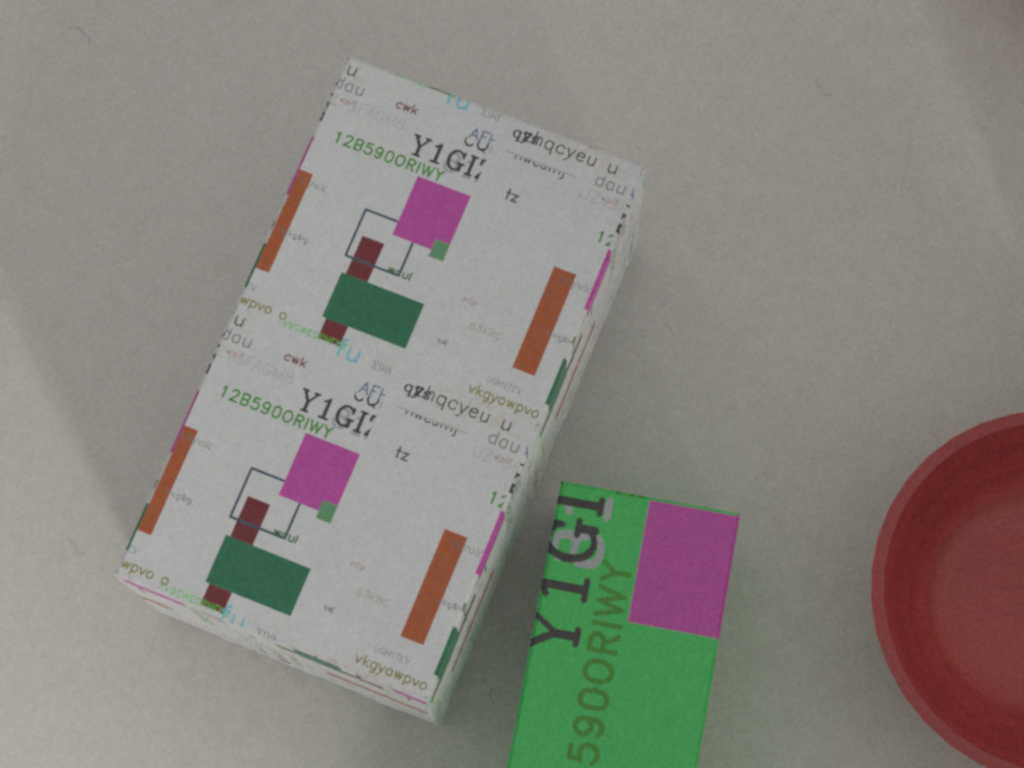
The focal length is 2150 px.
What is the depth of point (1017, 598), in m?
0.516
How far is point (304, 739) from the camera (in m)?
0.515
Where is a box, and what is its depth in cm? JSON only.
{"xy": [388, 390], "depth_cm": 47.2}
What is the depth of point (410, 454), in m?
0.468
